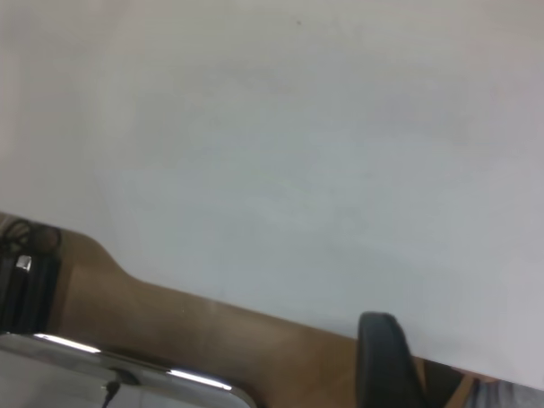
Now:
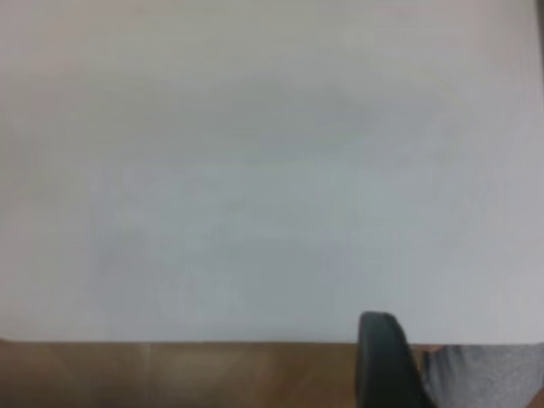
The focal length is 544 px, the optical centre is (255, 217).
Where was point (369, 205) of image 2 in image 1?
[472, 244]
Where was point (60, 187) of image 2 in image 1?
[201, 168]
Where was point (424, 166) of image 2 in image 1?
[533, 219]
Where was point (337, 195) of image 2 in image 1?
[443, 228]
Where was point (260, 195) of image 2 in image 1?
[371, 213]
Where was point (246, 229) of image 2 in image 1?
[352, 240]
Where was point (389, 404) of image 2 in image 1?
on the gripper
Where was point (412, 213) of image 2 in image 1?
[511, 261]
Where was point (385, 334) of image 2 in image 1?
on the gripper
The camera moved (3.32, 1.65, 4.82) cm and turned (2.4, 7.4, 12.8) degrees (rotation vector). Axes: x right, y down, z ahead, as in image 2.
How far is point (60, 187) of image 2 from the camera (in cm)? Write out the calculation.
Match in image 1: (201, 168)
Lens distortion: small
Without the rotation = (201, 168) rotated by (-2.4, -7.4, -12.8) degrees = (122, 211)
Parallax in x = 122 - 60 = 62 px
Pixels from centre = 122 - 255 = -133 px
Depth = (focal length * move right - pixels from centre * move ahead) / parallax = (544 * 3.32 - (-133) * 4.82) / 62 = (1806.08 - (-641.06)) / 62 = 2447.14 / 62 = 39.5 cm
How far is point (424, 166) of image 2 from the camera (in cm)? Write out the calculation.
Match in image 1: (533, 219)
Lens distortion: small
Without the rotation = (533, 219) rotated by (-2.4, -7.4, -12.8) degrees = (446, 190)
Parallax in y = 190 - 166 = 24 px
Pixels from centre = 190 - 217 = -27 px
Depth = (focal length * move down - pixels from centre * move ahead) / parallax = (544 * 1.65 - (-27) * 4.82) / 24 = (897.6 - (-130.14)) / 24 = 1027.74 / 24 = 42.8 cm
